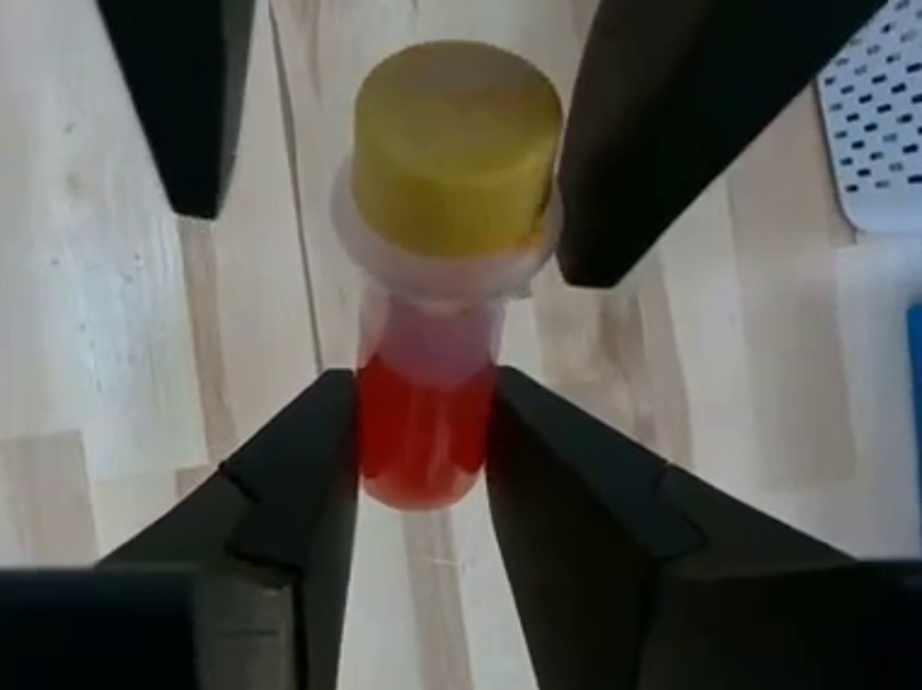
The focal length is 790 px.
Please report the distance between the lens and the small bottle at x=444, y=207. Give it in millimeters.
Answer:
58 millimeters or so.
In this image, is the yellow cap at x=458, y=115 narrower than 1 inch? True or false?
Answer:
True
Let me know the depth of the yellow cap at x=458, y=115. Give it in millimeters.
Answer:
That's 59 millimeters.
